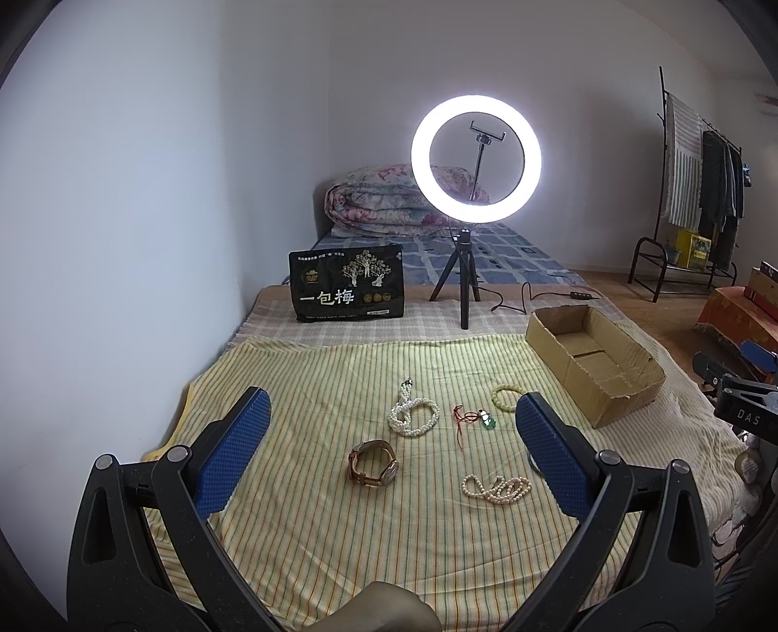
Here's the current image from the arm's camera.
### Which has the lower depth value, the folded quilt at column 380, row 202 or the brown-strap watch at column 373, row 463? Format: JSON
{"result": "brown-strap watch"}

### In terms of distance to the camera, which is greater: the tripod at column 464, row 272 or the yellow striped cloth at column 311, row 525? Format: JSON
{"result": "tripod"}

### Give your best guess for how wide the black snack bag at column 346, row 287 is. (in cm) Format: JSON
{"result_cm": 15.0}

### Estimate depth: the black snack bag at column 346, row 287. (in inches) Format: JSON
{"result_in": 24.2}

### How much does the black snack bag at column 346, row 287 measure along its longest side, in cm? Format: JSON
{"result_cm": 23.9}

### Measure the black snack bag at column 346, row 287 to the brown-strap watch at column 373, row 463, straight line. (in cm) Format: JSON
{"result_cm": 37.6}

